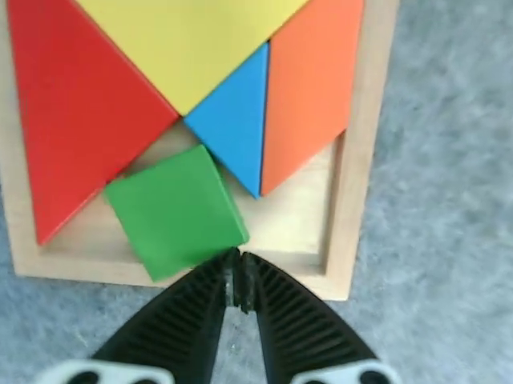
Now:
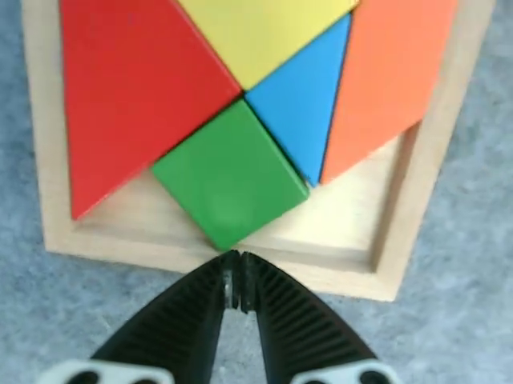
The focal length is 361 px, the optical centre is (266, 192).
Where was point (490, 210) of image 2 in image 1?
[427, 207]
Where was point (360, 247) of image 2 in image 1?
[311, 251]
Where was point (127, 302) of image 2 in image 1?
[101, 317]
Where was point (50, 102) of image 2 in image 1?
[10, 140]
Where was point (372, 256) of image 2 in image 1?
[322, 259]
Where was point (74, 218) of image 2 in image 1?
[40, 242]
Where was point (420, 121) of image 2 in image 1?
[344, 131]
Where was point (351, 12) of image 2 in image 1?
[269, 41]
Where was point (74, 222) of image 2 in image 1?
[40, 247]
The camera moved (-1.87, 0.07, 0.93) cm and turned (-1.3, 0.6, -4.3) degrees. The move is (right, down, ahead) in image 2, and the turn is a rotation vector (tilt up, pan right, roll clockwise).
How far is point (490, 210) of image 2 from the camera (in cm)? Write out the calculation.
Match in image 1: (427, 207)
Lens distortion: small
Without the rotation = (427, 207) rotated by (1.3, -0.6, 4.3) degrees = (421, 211)
Disparity in x = 421 - 490 = -69 px
Pixels from centre = 421 - 266 = 155 px
Depth = (focal length * move right - pixels from centre * move ahead) / disparity = (361 * (-1.87) - 155 * 0.93) / (-69) = (-675.07 - 144.15) / (-69) = -819.22 / (-69) = 11.9 cm
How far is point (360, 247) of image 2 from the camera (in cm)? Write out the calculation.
Match in image 1: (311, 251)
Lens distortion: small
Without the rotation = (311, 251) rotated by (1.3, -0.6, 4.3) degrees = (303, 246)
Disparity in x = 303 - 360 = -57 px
Pixels from centre = 303 - 266 = 37 px
Depth = (focal length * move right - pixels from centre * move ahead) / disparity = (361 * (-1.87) - 37 * 0.93) / (-57) = (-675.07 - 34.41) / (-57) = -709.48 / (-57) = 12.4 cm
